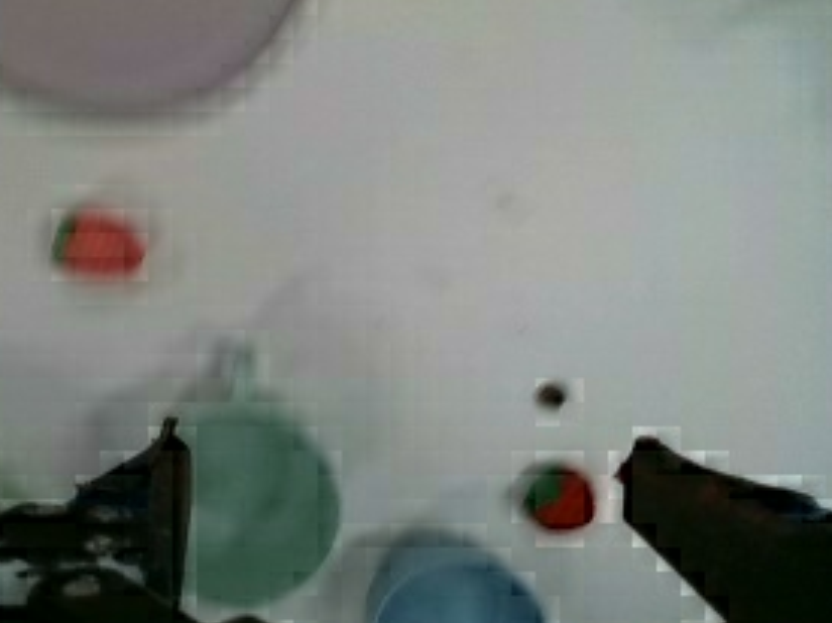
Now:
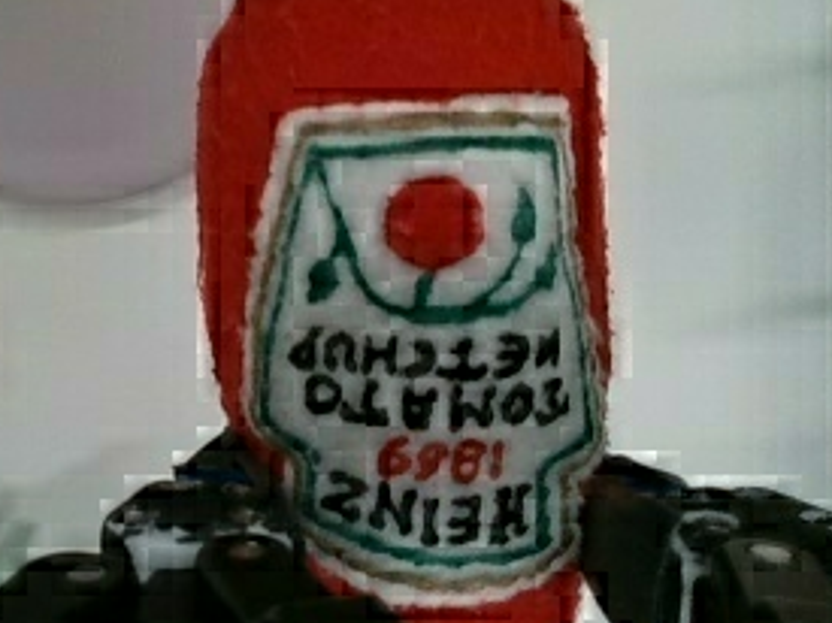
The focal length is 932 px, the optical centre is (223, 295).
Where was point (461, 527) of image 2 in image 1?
out of view
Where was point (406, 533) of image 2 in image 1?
out of view
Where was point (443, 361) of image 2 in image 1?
out of view
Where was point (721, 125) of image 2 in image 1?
[457, 250]
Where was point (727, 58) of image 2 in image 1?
[446, 198]
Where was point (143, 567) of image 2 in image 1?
on the gripper
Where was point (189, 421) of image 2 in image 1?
hidden
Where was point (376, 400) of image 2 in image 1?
out of view
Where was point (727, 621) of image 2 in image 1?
on the gripper
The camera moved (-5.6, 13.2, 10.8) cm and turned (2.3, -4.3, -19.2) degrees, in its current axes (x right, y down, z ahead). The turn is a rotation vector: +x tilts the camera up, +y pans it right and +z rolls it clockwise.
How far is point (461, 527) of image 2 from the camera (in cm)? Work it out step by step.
Same point in image 1: out of view, so can't triangulate
Estimated depth: about 13.1 cm
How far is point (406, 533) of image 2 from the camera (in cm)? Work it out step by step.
Same point in image 1: out of view, so can't triangulate
Estimated depth: about 13.1 cm
